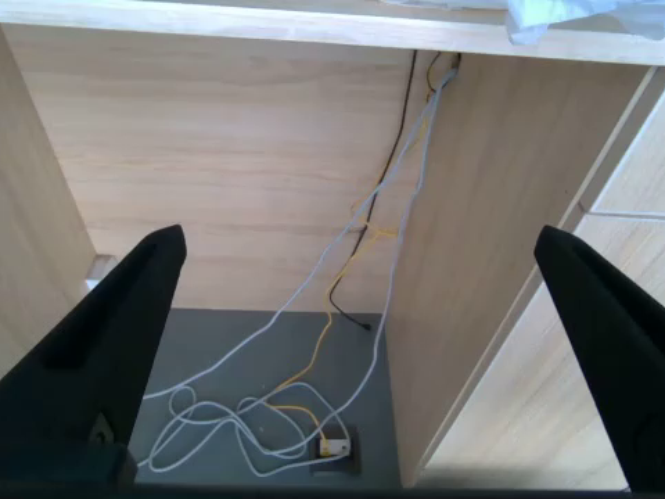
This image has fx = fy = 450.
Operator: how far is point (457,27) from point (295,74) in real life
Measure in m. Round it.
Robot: approx. 0.54 metres
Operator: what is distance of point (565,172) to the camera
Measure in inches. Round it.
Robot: approx. 17 inches
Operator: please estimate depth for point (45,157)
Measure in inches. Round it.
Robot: approx. 34 inches
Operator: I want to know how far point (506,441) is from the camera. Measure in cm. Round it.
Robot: approx. 72 centimetres
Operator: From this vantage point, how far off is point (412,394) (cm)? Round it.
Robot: approx. 91 centimetres
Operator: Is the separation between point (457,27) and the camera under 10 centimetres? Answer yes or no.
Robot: no
